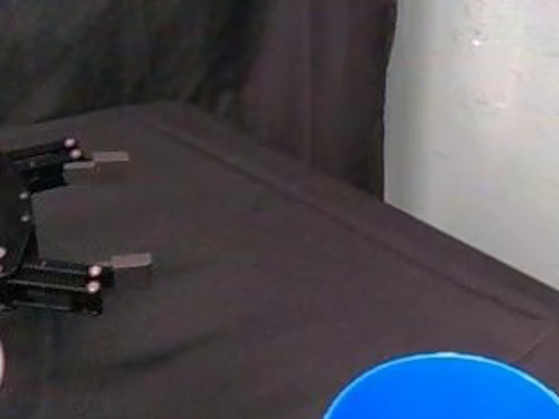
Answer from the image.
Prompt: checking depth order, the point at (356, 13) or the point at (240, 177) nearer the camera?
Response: The point at (240, 177).

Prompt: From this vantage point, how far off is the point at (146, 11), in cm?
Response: 81.6 centimeters.

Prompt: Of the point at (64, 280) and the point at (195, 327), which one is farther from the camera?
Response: The point at (195, 327).

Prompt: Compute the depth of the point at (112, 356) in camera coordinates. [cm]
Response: 44.0 centimeters.

